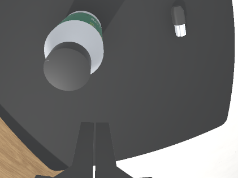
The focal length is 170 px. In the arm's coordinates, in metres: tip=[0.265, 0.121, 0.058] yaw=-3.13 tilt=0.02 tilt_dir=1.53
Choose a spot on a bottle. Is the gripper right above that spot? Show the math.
Bottle: pixel (73, 51)
Spot straight below the gripper: (96, 51)
Offset right in the image ≈ -0.014 m
Offset up in the image ≈ 0.039 m
Image right, in the arm's axes = (cos(yaw), sin(yaw)) = (cos(-3.13), sin(-3.13)) = (-1.000, -0.012)
Image up, in the arm's axes = (-sin(yaw), cos(yaw)) = (0.012, -1.000)
Move = offset right * image right + offset up * image up = -0.014 * (-1.000, -0.012) + 0.039 * (0.012, -1.000) = (0.014, -0.039) m
New position = tip + move = (0.265, 0.121) + (0.014, -0.039) = (0.279, 0.082) m
Distance to move = sqrt(0.014^2 + (-0.039)^2) = 0.041 m
Lined up (within 0.02 m)? 0.041 >= 0.02, so no
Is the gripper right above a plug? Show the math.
Plug: pixel (178, 20)
Spot straight below the gripper: (96, 51)
Offset right in the image ≈ 0.096 m
Offset up in the image ≈ 0.049 m
Image right, in the arm's axes = (cos(yaw), sin(yaw)) = (cos(-3.13), sin(-3.13)) = (-1.000, -0.012)
Image up, in the arm's axes = (-sin(yaw), cos(yaw)) = (0.012, -1.000)
Move = offset right * image right + offset up * image up = 0.096 * (-1.000, -0.012) + 0.049 * (0.012, -1.000) = (-0.095, -0.050) m
New position = tip + move = (0.265, 0.121) + (-0.095, -0.050) = (0.170, 0.071) m
Distance to move = sqrt((-0.095)^2 + (-0.050)^2) = 0.107 m
Lined up (within 0.02 m)? 0.107 >= 0.02, so no
